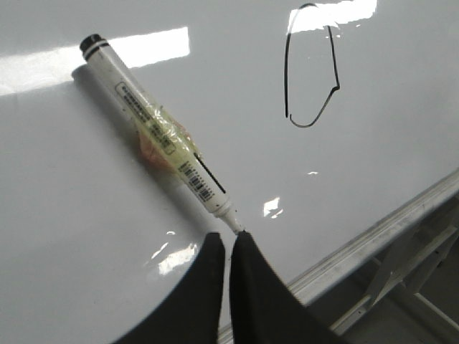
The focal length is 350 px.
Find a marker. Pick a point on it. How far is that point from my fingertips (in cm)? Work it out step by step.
Where the fingertips would meet: at (228, 258), depth ≈ 11.6 cm
Marker: at (155, 123), depth ≈ 18.8 cm
Ahead = object depth - fingertip depth = 18.8 - 11.6 = 7.2 cm
Right of the fingertips ≈ -3.9 cm
Down from the fingertips ≈ -5.1 cm
Distance = sqrt(ahead^2 + right^2 + down^2) = sqrt(7.2^2 + (-3.9)^2 + (-5.1)^2) = 9.6 cm
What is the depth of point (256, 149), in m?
0.244
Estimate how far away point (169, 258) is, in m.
0.195
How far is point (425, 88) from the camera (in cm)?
37.8
